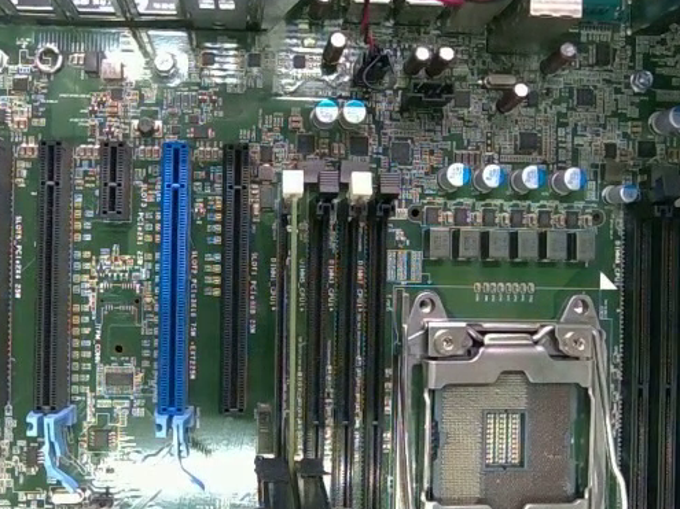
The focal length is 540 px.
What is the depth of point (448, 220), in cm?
19.1
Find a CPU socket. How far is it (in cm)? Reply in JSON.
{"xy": [506, 425], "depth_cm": 19.0}
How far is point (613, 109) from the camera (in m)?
0.194
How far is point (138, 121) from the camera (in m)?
0.187
